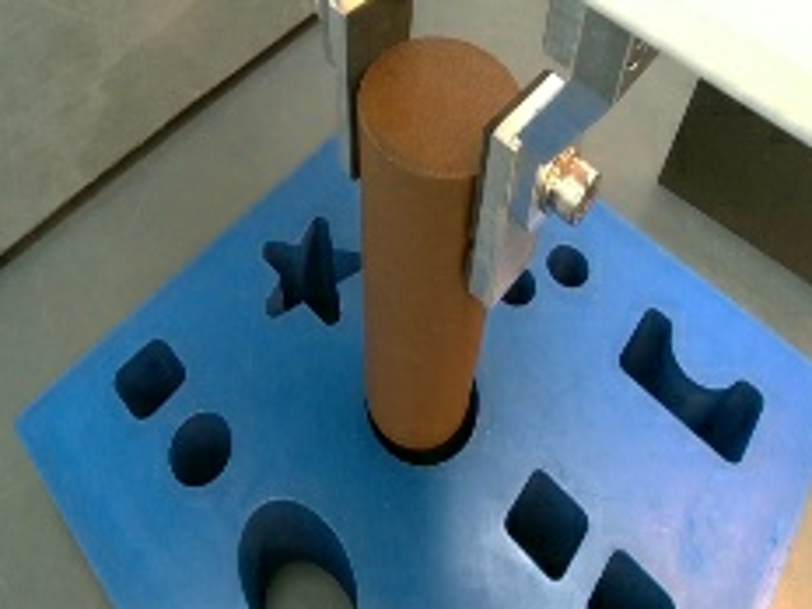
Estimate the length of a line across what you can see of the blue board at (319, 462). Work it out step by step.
Real size ≈ 27.3 cm
Opposite edges: (37, 404), (781, 558)
Size in the image = √((781 − 37)² + (558 − 404)²) = 760 px
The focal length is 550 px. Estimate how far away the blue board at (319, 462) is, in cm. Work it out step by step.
Distance = focal length × real size ÷ size in the image = 550 × 27.3 ÷ 760 = 19.8 cm
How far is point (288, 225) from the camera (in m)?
0.252
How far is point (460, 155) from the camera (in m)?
0.128
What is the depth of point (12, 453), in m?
0.253
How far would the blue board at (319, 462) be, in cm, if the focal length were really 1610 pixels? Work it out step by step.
Distance = focal length × real size ÷ size in the image = 1610 × 27.3 ÷ 760 = 57.8 cm
